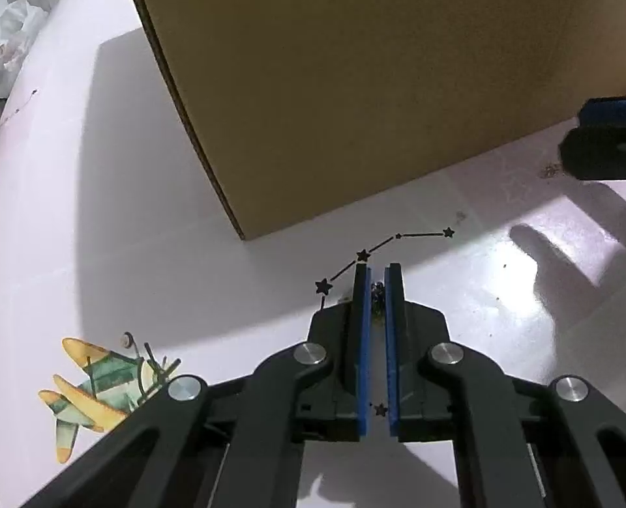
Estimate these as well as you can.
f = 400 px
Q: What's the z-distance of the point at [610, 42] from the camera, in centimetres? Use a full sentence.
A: The depth of the point at [610, 42] is 11.4 cm.
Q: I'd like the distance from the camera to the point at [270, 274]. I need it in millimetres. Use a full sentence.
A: In camera coordinates, the point at [270, 274] has a depth of 141 mm.
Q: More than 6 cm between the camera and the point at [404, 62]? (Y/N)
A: Y
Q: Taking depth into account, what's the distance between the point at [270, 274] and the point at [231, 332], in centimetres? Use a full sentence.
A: The vector from the point at [270, 274] to the point at [231, 332] has a length of 2.5 cm.
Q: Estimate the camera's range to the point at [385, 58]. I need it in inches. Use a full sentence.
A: Relative to the camera, the point at [385, 58] sits at a depth of 3.7 in.
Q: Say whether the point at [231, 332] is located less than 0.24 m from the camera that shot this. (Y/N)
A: Y
